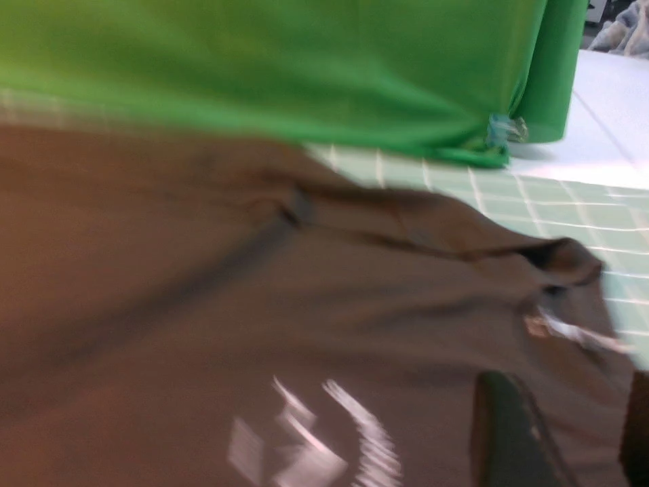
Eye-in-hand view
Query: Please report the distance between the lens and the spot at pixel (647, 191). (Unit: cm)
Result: 62.3
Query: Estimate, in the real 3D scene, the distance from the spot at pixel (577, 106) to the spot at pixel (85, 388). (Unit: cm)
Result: 77.2
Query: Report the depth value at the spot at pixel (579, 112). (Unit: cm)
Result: 84.7
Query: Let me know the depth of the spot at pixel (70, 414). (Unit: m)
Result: 0.316
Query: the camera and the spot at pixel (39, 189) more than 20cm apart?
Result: Yep
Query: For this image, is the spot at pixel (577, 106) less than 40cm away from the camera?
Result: Nope
